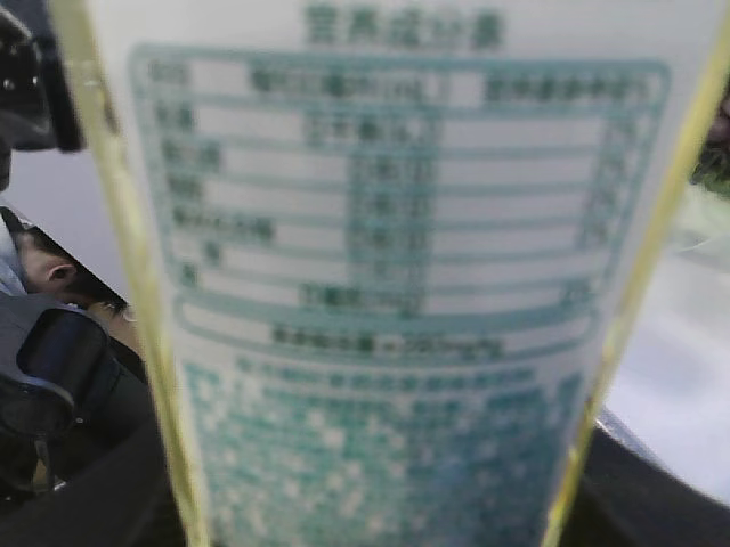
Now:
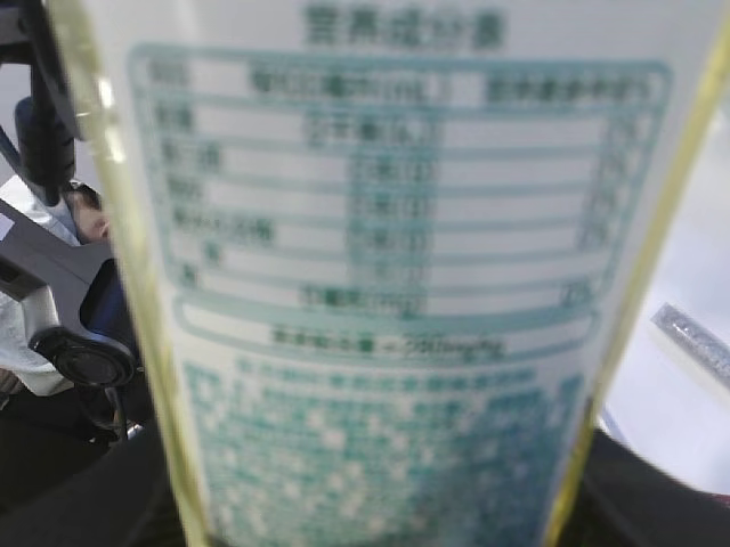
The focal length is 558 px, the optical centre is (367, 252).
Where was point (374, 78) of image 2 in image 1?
moved
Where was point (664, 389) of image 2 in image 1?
hidden
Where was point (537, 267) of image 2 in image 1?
moved
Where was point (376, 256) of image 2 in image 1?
moved
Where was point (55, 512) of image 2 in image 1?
on the gripper
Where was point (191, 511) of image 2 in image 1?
on the gripper
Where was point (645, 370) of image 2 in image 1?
hidden
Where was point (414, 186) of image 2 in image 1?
moved
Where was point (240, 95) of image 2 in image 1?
moved
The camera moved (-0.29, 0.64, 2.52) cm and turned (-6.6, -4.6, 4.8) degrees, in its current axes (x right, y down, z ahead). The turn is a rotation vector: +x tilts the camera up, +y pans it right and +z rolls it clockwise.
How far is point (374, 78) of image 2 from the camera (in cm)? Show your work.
In image 1: it moved, so can't triangulate
Depth ≈ 3.5 cm
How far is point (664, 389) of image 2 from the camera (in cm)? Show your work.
In image 1: hidden, so can't triangulate
Depth ≈ 32.0 cm
